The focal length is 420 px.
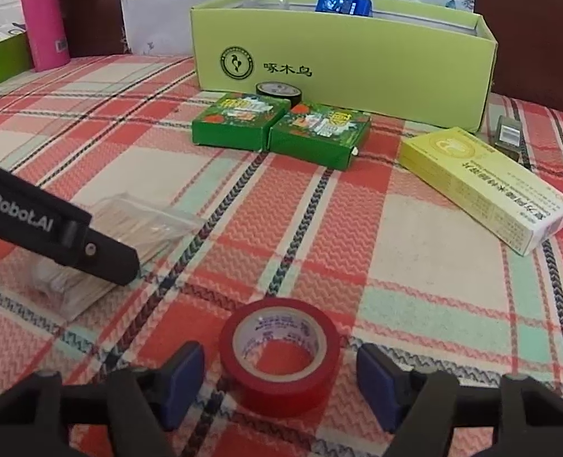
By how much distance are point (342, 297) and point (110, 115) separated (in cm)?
29.8

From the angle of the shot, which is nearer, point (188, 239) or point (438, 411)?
point (438, 411)

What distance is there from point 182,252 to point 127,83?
0.310m

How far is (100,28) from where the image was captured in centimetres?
56.5

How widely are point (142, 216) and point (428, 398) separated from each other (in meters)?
0.205

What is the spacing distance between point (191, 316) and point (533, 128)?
0.364 metres

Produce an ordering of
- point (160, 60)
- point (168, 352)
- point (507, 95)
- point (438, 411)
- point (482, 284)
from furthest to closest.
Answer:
point (160, 60) → point (507, 95) → point (482, 284) → point (168, 352) → point (438, 411)

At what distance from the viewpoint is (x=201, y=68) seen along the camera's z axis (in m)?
0.390

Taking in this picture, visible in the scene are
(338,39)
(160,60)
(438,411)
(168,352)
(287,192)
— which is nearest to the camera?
(438,411)

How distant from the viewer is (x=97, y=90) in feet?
1.405

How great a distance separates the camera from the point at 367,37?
0.317m

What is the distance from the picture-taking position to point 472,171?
10.09 inches

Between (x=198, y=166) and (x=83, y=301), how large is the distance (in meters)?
0.136

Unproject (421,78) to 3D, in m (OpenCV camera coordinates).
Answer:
(0.117, -0.127, 0.322)

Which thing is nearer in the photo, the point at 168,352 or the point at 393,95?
the point at 168,352

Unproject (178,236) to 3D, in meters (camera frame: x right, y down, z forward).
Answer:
(-0.058, 0.004, 0.229)

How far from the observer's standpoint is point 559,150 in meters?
0.319

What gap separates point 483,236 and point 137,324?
20.1 cm

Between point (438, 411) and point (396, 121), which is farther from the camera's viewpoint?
point (396, 121)

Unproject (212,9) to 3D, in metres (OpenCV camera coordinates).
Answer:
(-0.063, -0.204, 0.346)

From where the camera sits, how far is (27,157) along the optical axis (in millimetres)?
316

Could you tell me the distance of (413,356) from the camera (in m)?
0.169

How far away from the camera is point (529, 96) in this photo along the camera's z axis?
429mm
